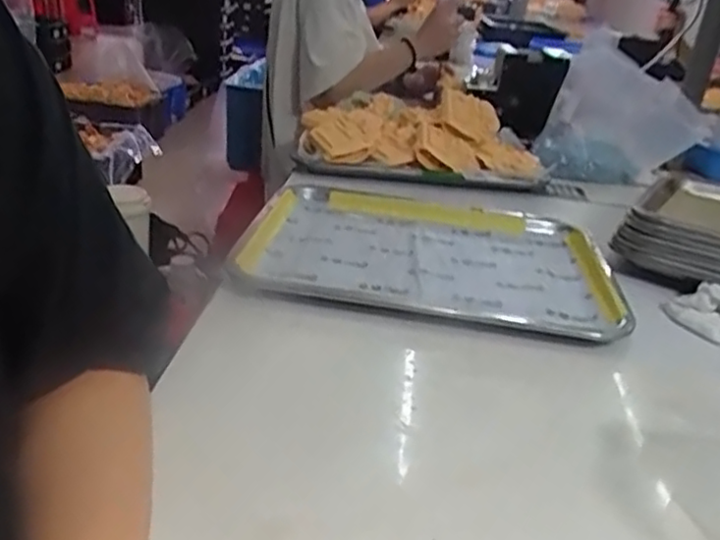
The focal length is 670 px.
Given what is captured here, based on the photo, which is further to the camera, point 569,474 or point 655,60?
point 655,60

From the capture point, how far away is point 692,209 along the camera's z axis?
2.810 ft

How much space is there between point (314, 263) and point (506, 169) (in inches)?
14.92

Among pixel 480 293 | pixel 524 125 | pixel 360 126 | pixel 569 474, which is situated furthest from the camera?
pixel 524 125

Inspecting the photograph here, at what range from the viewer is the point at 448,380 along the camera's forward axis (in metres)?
0.493

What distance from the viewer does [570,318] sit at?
0.584 m

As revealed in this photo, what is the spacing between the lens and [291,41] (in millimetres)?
1313

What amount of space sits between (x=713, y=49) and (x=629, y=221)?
94.6 cm

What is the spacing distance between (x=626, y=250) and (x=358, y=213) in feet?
0.942

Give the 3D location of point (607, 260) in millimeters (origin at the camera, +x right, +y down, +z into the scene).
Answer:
(265, -10, 715)

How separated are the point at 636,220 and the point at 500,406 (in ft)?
1.002

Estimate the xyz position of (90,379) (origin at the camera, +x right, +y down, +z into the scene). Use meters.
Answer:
(-0.143, 0.058, 0.355)

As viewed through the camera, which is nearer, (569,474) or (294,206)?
(569,474)

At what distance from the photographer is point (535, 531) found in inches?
16.91

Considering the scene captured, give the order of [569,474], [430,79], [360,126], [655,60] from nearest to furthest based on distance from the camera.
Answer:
[569,474]
[360,126]
[430,79]
[655,60]

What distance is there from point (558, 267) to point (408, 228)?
16.6cm

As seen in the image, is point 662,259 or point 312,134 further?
point 312,134

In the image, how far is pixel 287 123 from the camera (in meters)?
1.342

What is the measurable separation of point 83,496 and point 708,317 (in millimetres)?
531

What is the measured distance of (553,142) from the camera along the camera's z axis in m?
1.010

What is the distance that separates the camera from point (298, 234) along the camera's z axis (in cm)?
68.7

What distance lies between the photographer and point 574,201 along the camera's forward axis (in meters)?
0.935

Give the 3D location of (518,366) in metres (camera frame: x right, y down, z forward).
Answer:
(0.121, 0.074, 0.509)
